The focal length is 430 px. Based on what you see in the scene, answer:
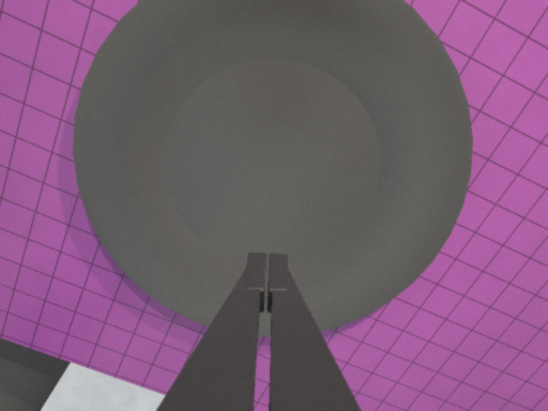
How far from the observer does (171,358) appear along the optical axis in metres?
0.31

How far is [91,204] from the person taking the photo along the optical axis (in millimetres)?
249

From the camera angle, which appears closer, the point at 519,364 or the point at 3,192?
the point at 3,192

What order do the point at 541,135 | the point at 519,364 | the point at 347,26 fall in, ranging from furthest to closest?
the point at 519,364, the point at 541,135, the point at 347,26

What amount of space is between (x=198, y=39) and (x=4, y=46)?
10.8 cm

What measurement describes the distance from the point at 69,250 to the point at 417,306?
237 mm

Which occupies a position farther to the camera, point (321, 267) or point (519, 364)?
point (519, 364)

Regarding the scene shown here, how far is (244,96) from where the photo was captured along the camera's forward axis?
9.26 inches

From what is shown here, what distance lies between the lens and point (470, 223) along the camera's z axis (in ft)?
0.88

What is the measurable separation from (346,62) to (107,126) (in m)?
0.13

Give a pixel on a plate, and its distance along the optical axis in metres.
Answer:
(273, 150), 0.247 metres

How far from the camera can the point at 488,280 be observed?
0.28 metres

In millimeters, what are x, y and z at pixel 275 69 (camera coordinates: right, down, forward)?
(1, -74, 229)

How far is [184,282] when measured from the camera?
273 millimetres

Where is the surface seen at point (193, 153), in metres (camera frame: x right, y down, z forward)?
(-0.047, -0.030, 0.248)

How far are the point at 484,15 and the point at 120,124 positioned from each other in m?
0.20

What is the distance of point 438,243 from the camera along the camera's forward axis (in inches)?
10.07

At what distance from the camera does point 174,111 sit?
0.24m
